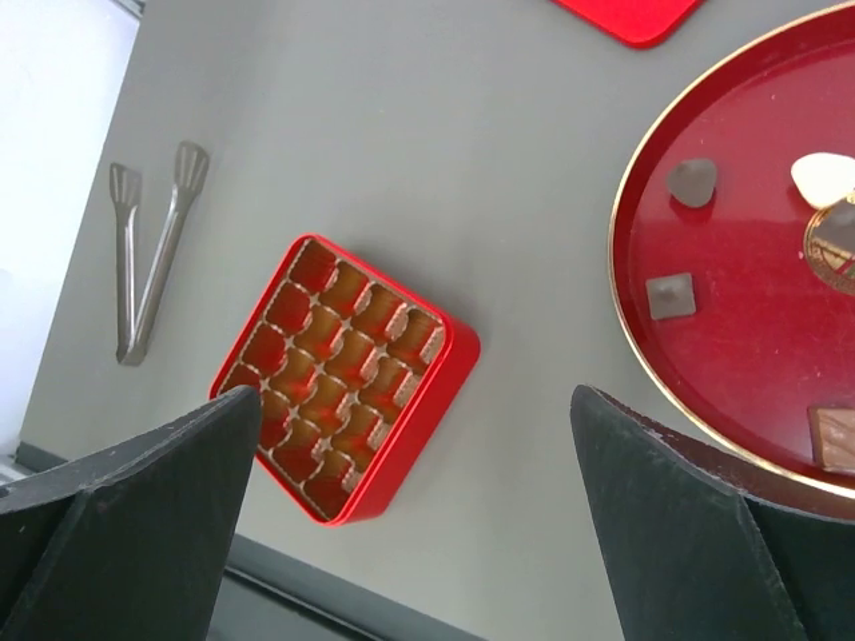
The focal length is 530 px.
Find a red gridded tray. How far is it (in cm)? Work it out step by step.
Pixel: (357, 366)
Edge pixels: (276, 479), (396, 283)
Size in the image = √((396 - 276)² + (479 - 283)²) = 230 px
True size ≈ 18.4 cm
Depth = focal length · true size / size in the image = 530 · 18.4 / 230 = 42.4 cm
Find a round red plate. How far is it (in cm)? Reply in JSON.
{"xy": [764, 353], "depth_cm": 32.5}
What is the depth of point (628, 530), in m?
0.109
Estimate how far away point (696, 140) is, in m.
0.367
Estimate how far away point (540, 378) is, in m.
0.391
